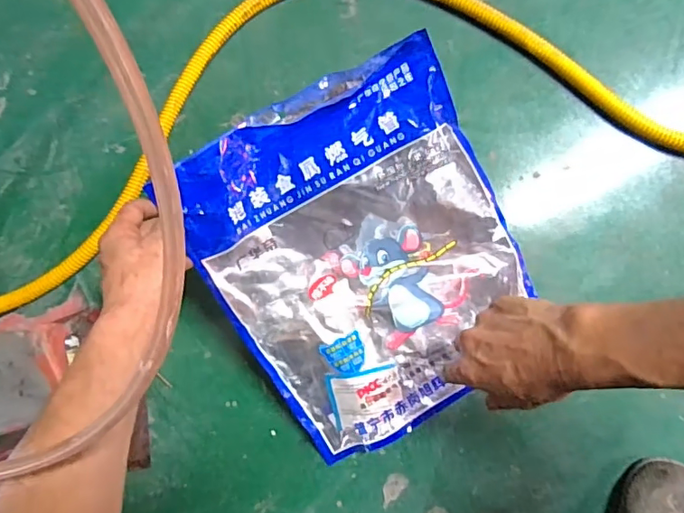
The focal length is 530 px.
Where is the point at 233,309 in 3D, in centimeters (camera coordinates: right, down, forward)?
(-10.8, 5.2, 51.9)

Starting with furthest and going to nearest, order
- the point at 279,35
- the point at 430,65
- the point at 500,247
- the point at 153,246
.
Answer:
the point at 279,35 → the point at 500,247 → the point at 430,65 → the point at 153,246

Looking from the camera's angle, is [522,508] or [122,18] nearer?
[522,508]

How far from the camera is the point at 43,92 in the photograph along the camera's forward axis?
641 millimetres

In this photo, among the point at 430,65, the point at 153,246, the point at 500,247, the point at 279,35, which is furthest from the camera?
the point at 279,35

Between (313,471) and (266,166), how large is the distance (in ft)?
1.079

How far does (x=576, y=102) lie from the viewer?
23.17 inches

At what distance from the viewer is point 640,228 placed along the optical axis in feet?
1.869

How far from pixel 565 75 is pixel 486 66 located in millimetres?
83

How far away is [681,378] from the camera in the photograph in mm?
302

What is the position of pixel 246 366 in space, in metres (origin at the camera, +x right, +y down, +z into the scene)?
(-0.107, 0.123, 0.585)

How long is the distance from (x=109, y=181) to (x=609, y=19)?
1.966 feet

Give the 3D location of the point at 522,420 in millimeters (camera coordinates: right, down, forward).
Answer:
(190, 173, 563)

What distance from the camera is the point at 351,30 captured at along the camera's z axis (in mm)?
627

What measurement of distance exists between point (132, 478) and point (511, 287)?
1.516ft

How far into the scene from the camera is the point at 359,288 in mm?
523

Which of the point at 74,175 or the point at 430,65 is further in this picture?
the point at 74,175

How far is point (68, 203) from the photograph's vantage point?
628mm

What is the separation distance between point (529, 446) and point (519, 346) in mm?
233

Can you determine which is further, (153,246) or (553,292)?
(553,292)

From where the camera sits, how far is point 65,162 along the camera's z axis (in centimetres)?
63.4

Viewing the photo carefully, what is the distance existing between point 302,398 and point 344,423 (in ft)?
0.169

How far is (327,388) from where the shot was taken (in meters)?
0.548
